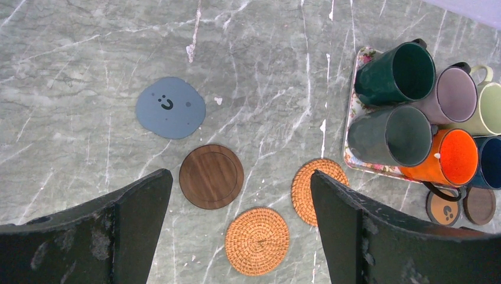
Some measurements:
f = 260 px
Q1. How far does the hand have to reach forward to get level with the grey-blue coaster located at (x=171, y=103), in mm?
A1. approximately 180 millimetres

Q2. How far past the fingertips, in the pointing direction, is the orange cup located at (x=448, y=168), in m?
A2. approximately 0.151 metres

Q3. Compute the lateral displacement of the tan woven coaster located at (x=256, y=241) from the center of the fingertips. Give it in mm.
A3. right: 16 millimetres

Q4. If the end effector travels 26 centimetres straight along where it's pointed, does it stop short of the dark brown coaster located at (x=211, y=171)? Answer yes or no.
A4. no

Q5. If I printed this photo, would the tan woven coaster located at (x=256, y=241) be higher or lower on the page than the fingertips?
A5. lower

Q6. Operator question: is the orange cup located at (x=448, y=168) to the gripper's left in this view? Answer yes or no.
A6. no

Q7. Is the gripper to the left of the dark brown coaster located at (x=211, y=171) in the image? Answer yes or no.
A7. no

